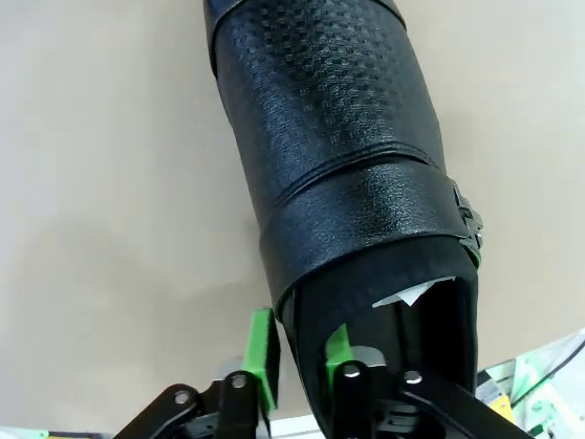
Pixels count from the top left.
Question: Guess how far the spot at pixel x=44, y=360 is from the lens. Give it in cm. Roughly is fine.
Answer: 20 cm

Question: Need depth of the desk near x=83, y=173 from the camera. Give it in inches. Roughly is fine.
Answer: 7 in

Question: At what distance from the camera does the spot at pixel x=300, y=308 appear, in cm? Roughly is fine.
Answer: 11 cm

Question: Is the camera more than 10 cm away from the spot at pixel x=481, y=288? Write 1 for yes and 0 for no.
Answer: 1

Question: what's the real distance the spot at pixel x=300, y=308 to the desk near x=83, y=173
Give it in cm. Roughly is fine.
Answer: 13 cm

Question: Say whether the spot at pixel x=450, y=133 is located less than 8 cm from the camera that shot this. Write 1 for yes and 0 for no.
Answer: 0

